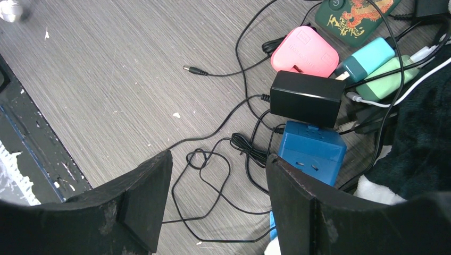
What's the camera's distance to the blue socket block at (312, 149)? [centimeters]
I'd estimate 22.0 centimeters.
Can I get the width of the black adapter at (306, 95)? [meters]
Looks like 0.067 meters.
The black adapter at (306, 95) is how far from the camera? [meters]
I'd estimate 0.225 meters.
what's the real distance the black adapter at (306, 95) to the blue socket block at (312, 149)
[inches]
Just about 2.1 inches.
